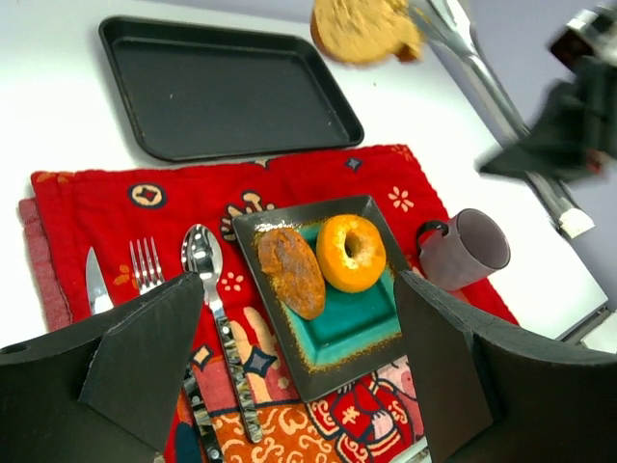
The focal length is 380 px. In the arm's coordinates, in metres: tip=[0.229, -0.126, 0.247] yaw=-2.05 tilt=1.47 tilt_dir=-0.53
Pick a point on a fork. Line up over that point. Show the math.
Fork: pixel (145, 265)
Where the gripper would land: (196, 386)
Error right in the image ≈ -0.066 m
Error up in the image ≈ 0.102 m
Image right, in the arm's axes = (cos(yaw), sin(yaw)) = (cos(-2.05), sin(-2.05)) = (-0.461, -0.887)
Image up, in the arm's axes = (-sin(yaw), cos(yaw)) = (0.887, -0.461)
Move = error right × image right + error up × image up = -0.066 × (-0.461, -0.887) + 0.102 × (0.887, -0.461) = (0.121, 0.012) m
Goal = tip + move = (0.229, -0.126) + (0.121, 0.012) = (0.350, -0.114) m
Distance to move = √(0.121² + 0.012²) = 0.122 m
Lined up before the move (within 0.02 m)? 0.122 ≥ 0.02, so no
